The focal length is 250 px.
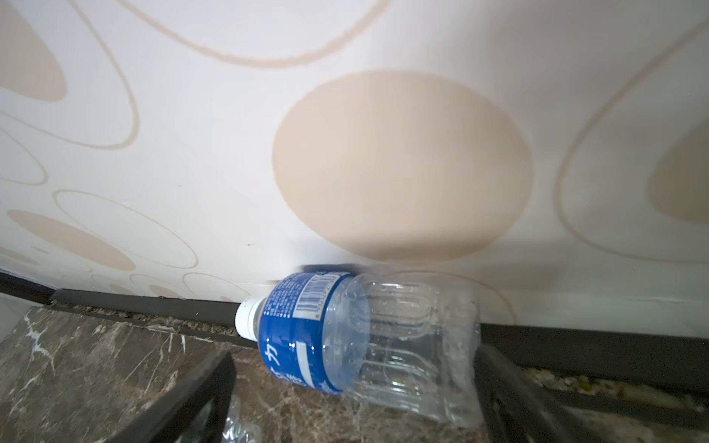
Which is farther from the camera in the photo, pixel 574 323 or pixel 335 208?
pixel 574 323

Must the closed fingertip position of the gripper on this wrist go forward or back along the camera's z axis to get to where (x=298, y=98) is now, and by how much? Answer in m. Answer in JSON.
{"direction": "back", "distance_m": 0.017}

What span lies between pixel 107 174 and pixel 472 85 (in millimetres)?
185

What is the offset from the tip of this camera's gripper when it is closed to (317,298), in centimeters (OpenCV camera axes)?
(-1.9, -0.9, 4.4)

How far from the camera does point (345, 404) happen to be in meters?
0.157

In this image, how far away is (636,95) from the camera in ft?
0.189

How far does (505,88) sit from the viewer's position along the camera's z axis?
0.063 meters

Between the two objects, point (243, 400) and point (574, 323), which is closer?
point (574, 323)

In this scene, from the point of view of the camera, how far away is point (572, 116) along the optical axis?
0.064m

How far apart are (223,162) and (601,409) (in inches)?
7.87

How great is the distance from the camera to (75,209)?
0.620ft

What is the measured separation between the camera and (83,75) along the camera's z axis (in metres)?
0.088

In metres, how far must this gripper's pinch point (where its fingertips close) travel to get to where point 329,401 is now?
0.091

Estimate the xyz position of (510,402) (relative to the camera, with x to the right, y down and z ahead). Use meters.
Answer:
(0.045, 0.050, 0.071)

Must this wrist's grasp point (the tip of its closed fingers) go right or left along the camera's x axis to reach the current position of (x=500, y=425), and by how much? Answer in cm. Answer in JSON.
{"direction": "right", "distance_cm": 4.8}

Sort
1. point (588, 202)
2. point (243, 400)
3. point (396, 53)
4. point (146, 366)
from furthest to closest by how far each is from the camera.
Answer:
point (146, 366) → point (243, 400) → point (588, 202) → point (396, 53)

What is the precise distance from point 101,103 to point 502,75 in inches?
5.52

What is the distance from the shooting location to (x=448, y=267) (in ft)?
0.455

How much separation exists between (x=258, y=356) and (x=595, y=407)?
0.210m

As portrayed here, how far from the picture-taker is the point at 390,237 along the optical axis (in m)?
0.128

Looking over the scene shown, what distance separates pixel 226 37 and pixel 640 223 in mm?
144

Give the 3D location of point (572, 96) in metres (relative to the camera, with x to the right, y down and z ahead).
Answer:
(0.054, -0.028, 0.061)

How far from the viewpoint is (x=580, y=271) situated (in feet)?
0.376

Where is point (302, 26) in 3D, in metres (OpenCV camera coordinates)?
(-0.013, -0.045, 0.061)

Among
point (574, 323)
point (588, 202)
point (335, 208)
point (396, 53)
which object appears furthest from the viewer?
point (574, 323)

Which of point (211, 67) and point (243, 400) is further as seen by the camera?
point (243, 400)

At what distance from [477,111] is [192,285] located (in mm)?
316
